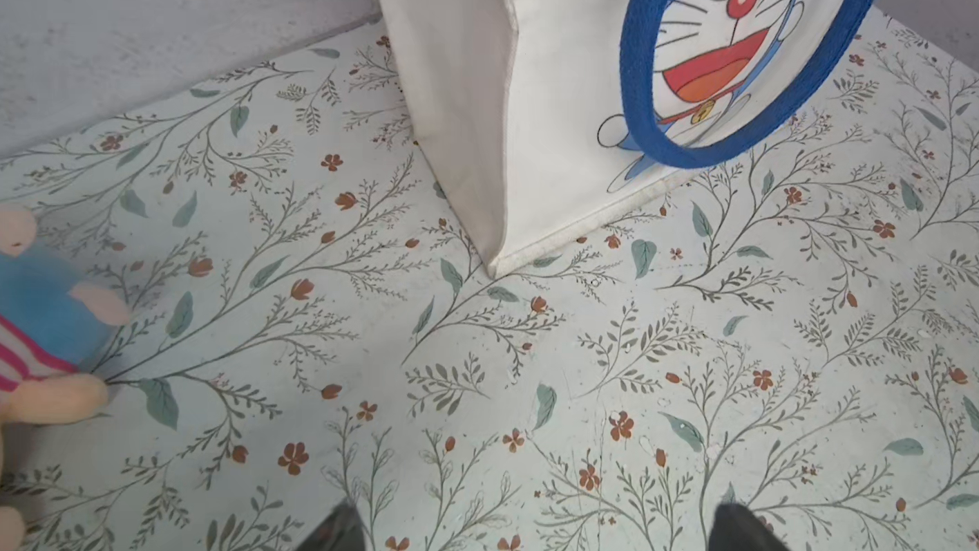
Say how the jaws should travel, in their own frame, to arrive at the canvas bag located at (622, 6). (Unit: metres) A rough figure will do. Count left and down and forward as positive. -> [-0.03, -0.09, 0.16]
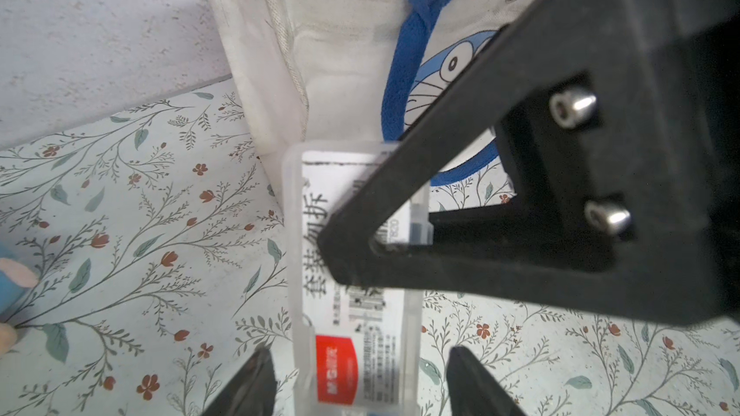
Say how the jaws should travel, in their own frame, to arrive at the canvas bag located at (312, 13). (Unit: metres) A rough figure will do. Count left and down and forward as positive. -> [0.03, -0.10, 0.09]
